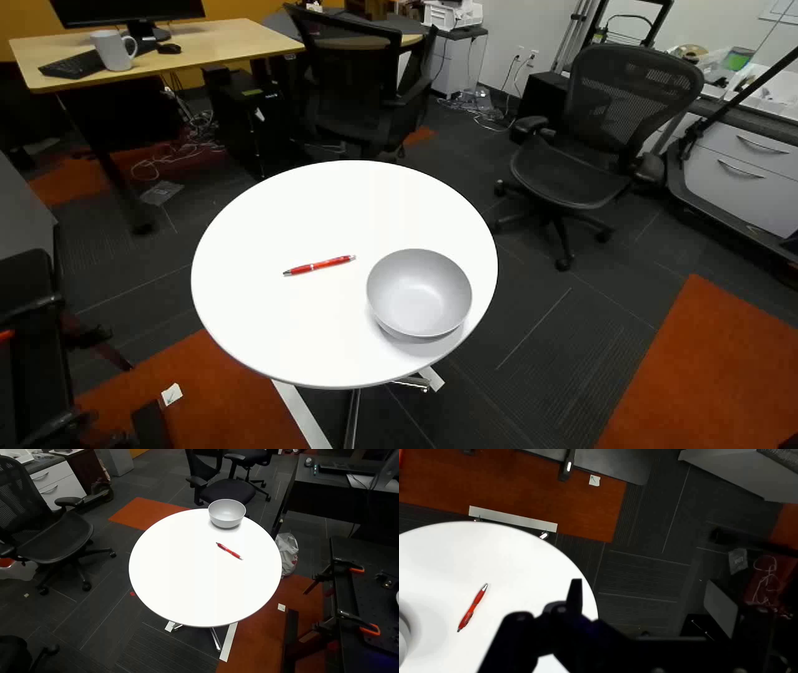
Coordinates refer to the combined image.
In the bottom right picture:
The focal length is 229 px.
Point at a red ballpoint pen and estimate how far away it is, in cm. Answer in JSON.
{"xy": [473, 608], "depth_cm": 54.5}
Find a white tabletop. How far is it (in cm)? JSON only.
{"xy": [508, 554], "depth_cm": 53.1}
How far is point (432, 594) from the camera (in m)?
0.509
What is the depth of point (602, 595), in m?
1.793
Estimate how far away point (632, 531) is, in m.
1.696
